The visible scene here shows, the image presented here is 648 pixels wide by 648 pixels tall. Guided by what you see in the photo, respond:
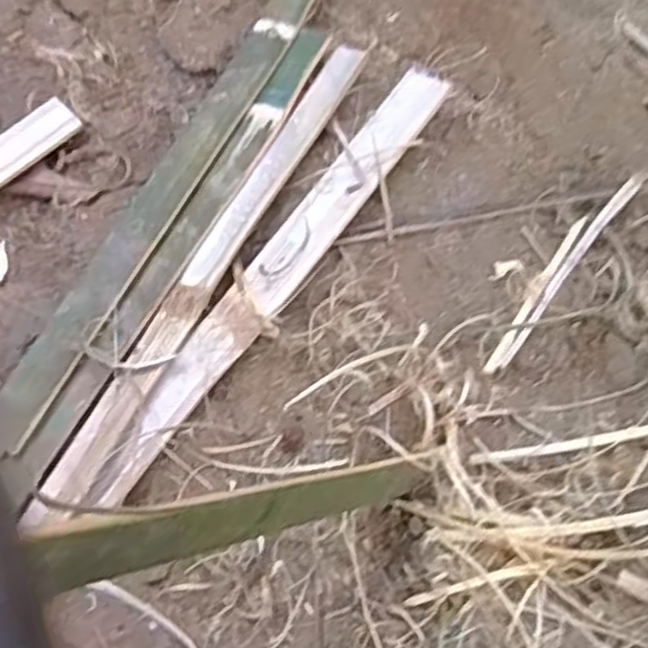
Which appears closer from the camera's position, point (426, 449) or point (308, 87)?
point (426, 449)

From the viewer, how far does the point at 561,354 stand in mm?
473

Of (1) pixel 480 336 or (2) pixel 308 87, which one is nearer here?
(1) pixel 480 336

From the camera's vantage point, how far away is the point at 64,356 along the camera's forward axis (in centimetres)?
45.7

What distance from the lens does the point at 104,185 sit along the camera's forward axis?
1.718 feet

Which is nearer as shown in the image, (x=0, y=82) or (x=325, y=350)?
(x=325, y=350)

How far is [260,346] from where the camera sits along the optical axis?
472 millimetres

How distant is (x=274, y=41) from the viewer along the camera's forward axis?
53.0cm

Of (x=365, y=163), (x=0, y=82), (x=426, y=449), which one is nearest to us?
(x=426, y=449)

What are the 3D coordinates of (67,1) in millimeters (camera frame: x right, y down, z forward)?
(-198, -249, 569)

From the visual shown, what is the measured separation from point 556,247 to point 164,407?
27.7 cm

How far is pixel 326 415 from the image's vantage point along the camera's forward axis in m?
0.456

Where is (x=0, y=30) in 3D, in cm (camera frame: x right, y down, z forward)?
(-24.6, -22.4, 56.5)

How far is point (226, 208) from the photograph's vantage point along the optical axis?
0.494 meters

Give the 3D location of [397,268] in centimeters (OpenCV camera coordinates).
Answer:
(4.9, -3.8, 49.6)

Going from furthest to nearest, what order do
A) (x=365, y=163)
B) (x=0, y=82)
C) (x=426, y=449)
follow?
(x=0, y=82), (x=365, y=163), (x=426, y=449)

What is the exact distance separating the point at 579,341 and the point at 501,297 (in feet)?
0.186

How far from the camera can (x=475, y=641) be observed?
406mm

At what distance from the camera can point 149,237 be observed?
0.481 m

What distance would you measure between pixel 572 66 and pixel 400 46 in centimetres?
13.3

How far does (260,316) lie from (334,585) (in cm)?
16.3

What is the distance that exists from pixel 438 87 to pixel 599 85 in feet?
0.442

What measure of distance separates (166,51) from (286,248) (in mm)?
191
